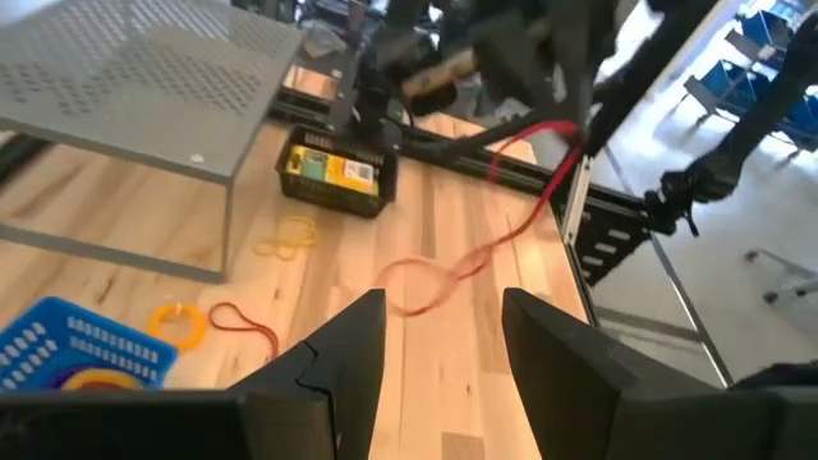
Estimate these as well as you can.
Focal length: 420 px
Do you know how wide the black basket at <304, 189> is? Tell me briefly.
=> Something like 157 millimeters.
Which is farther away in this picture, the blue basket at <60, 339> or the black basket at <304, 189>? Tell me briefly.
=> Probably the black basket.
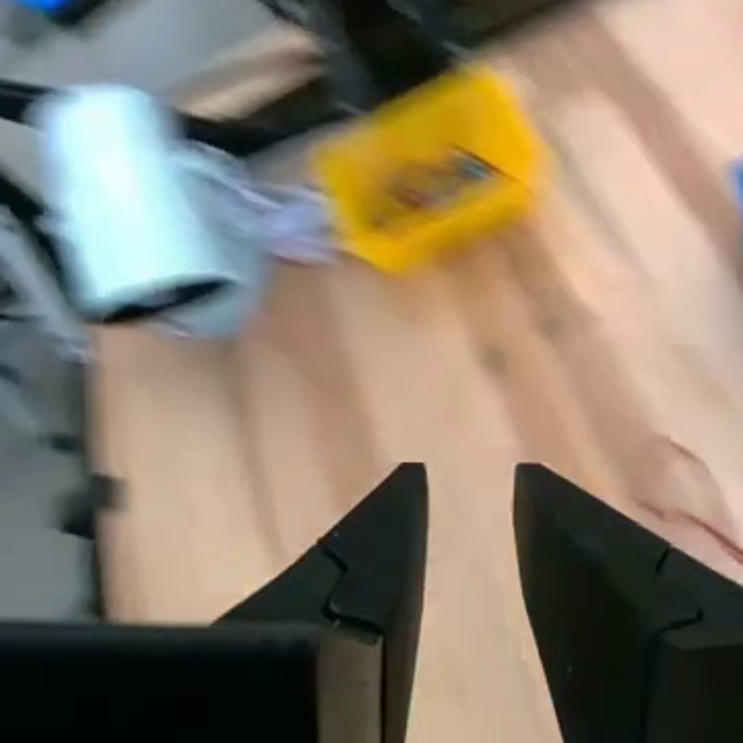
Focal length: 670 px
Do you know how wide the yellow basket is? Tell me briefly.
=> Something like 156 millimeters.
